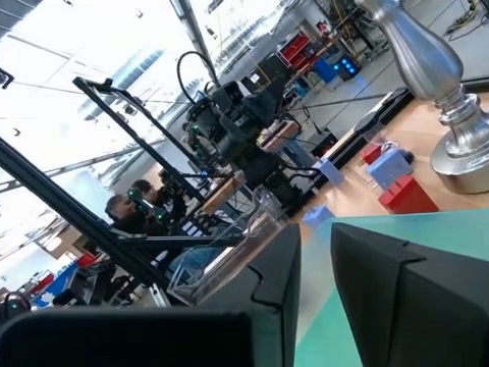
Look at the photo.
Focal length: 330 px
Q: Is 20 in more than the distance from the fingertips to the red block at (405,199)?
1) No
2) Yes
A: 2
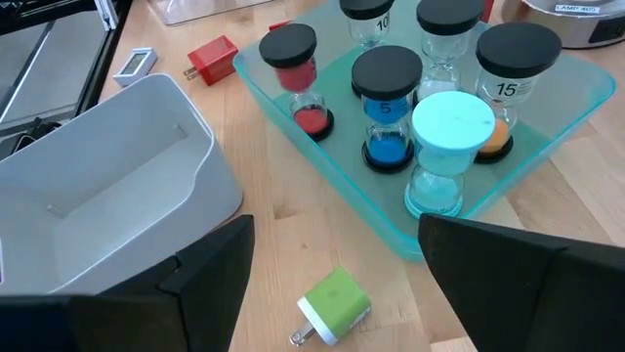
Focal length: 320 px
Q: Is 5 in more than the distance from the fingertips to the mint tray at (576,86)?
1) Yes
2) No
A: 2
